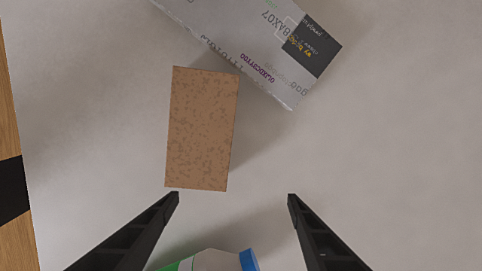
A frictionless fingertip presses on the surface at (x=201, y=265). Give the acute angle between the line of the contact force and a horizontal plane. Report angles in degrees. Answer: 17°
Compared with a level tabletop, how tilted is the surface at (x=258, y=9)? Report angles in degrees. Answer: 0°
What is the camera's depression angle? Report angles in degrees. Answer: 79°
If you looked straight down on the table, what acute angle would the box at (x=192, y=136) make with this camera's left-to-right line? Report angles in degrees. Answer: 83°
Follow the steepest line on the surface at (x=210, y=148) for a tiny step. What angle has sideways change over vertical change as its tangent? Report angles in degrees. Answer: 90°
